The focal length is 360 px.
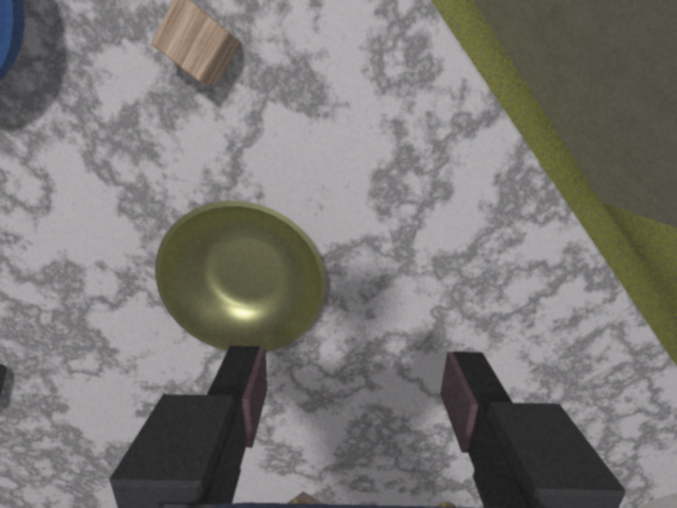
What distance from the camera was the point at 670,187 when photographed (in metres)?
0.72

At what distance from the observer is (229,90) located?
0.641 feet

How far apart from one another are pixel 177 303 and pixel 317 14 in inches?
7.15

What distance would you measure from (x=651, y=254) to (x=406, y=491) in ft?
3.93

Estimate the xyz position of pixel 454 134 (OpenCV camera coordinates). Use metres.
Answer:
(0.067, -0.069, 0.205)

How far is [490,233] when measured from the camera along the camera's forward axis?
8.99 inches

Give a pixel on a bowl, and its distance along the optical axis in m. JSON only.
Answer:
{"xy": [240, 276], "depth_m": 0.233}

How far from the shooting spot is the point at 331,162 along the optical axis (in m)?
0.21

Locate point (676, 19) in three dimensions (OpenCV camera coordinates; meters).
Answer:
(0.441, -0.305, 0.464)

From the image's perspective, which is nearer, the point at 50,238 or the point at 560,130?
the point at 50,238

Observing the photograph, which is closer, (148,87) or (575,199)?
(148,87)

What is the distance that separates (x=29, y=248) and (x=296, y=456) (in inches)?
9.86

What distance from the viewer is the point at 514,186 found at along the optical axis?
0.713 feet

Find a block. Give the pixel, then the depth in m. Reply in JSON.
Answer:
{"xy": [195, 41], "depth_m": 0.164}

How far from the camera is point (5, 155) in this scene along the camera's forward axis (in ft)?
0.68

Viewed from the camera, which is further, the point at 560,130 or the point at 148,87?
the point at 560,130

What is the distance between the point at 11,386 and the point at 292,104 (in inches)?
11.73

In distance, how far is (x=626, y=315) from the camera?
253 millimetres

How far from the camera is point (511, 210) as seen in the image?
223 mm
